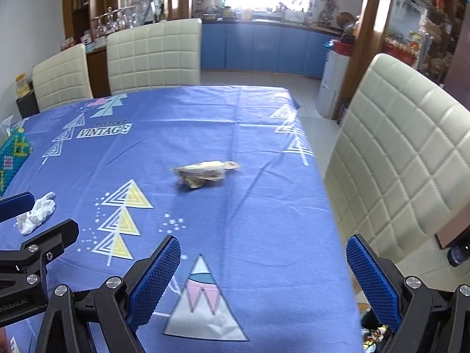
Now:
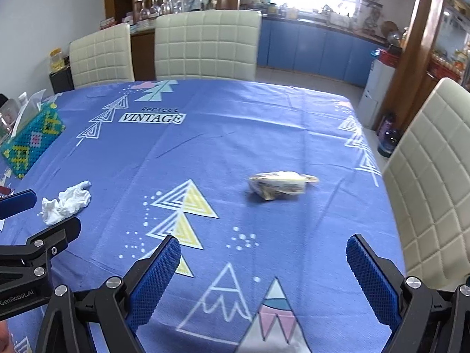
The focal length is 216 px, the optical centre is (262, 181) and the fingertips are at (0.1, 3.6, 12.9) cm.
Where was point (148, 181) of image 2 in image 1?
[99, 185]
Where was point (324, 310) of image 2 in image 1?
[248, 283]
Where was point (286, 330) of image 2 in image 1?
[211, 302]
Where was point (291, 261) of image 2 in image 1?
[215, 239]
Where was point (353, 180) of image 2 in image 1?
[280, 162]
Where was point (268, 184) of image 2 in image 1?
[189, 172]
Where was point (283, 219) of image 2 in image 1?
[208, 203]
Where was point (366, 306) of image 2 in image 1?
[293, 279]
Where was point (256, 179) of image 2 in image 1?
[177, 169]
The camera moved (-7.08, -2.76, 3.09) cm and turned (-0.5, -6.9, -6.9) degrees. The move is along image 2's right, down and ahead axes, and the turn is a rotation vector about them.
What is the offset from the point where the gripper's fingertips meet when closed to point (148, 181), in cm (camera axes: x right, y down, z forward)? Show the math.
Match in image 1: (99, 185)
Lens distortion: too large to triangulate
Estimated depth: about 29.6 cm
Right of the camera: about -17.5 cm
Down from the camera: about 0.1 cm
Offset = (right, down, depth) - fingertips = (-17.5, 0.1, 29.6) - (0.1, 3.6, 12.9) = (-17.6, -3.5, 16.7) cm
Between the fingers? no
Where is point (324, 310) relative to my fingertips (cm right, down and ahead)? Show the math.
Match in image 1: (248, 283)
Lens distortion: too large to triangulate
Estimated depth: about 19.7 cm
Right of the camera: about 6.7 cm
Down from the camera: about 14.1 cm
Offset = (right, down, depth) - fingertips = (6.7, 14.1, 19.7) - (0.1, 3.6, 12.9) = (6.6, 10.5, 6.8) cm
Between the fingers? no
